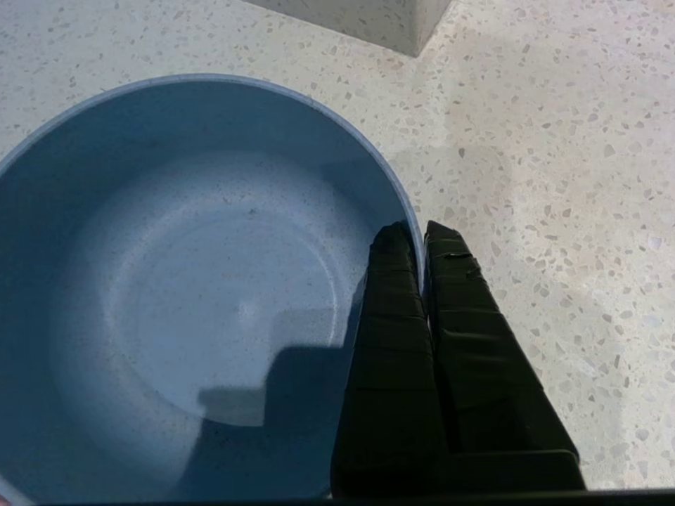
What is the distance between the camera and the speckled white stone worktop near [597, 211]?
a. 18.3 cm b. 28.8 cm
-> a. 18.3 cm
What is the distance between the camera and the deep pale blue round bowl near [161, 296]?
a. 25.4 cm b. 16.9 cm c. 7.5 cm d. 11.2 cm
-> b. 16.9 cm
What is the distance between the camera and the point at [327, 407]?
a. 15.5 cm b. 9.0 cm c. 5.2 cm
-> a. 15.5 cm
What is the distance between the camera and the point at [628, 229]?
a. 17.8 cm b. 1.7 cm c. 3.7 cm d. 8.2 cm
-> a. 17.8 cm
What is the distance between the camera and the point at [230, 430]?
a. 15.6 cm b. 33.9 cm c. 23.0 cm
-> a. 15.6 cm
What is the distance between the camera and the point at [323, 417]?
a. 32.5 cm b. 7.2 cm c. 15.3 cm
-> c. 15.3 cm
